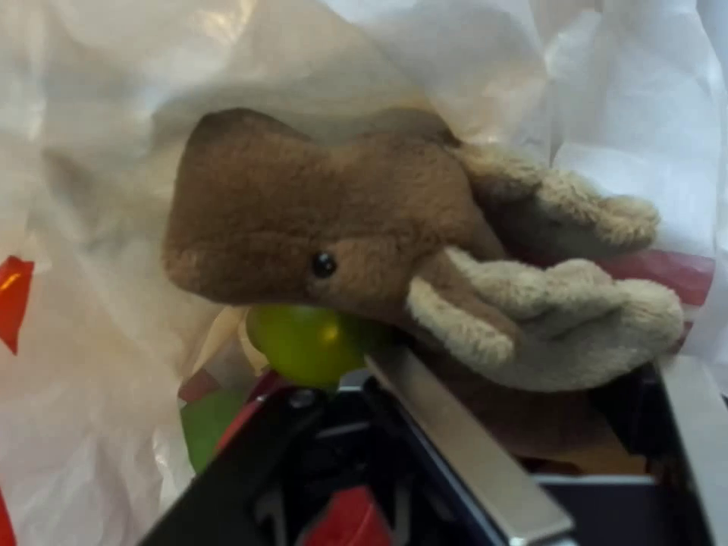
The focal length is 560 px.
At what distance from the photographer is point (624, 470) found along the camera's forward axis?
5.21 inches

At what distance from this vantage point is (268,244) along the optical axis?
0.372 ft

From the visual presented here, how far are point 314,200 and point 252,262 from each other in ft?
0.058

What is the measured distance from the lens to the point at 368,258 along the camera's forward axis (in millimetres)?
110

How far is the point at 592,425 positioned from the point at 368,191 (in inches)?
3.15

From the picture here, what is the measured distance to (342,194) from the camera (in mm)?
112

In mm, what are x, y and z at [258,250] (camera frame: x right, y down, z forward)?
(-21, -4, 113)

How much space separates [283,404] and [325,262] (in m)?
0.029

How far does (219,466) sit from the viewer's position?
93 millimetres

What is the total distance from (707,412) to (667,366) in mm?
17

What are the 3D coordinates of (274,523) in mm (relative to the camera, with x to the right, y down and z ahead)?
(-13, 38, 84)

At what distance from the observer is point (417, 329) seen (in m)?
0.116

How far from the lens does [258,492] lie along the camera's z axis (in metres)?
0.086

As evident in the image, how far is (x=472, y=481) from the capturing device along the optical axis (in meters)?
0.082

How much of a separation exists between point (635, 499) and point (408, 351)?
0.058 meters

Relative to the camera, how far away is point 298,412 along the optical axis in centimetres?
10.8

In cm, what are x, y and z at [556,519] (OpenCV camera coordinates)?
(2.5, 3.2, 7.0)

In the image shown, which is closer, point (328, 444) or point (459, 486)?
point (459, 486)
